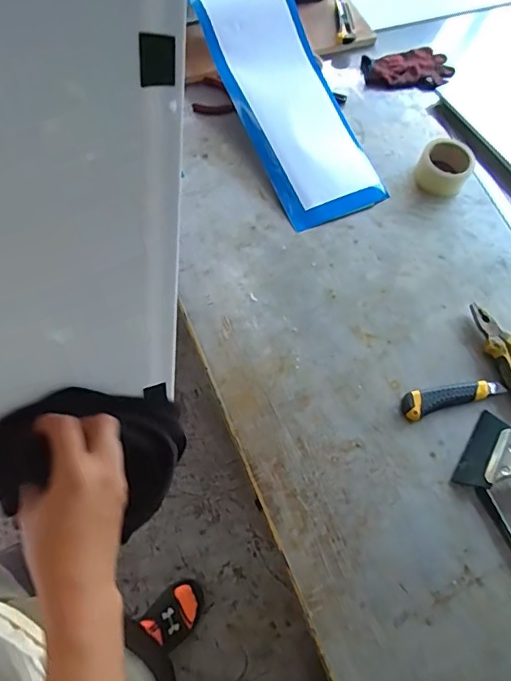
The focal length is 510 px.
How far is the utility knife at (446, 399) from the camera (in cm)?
76.2
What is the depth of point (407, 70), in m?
1.06
